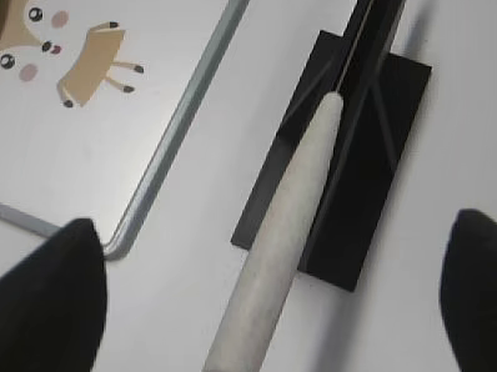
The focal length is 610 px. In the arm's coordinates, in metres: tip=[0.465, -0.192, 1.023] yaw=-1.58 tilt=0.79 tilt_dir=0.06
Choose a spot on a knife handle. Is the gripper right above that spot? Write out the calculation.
Knife handle: at (280, 235)
Spot straight below the gripper: (299, 331)
Gap right in the picture ≈ -0.004 m
Gap up in the picture ≈ 0.026 m
Picture right, in the arm's axes = (cos(yaw), sin(yaw)) = (cos(-1.58), sin(-1.58)) = (-0.009, -1.000)
Picture up, in the arm's axes = (-sin(yaw), cos(yaw)) = (1.000, -0.009)
Move = gap right × picture right + gap up × picture up = -0.004 × (-0.009, -1.000) + 0.026 × (1.000, -0.009) = (0.026, 0.004) m
Target = tip + move = (0.465, -0.192) + (0.026, 0.004) = (0.491, -0.188) m
Distance to move = √(0.026² + 0.004²) = 0.026 m
Lined up (within 0.02 m)? 0.026 ≥ 0.02, so no
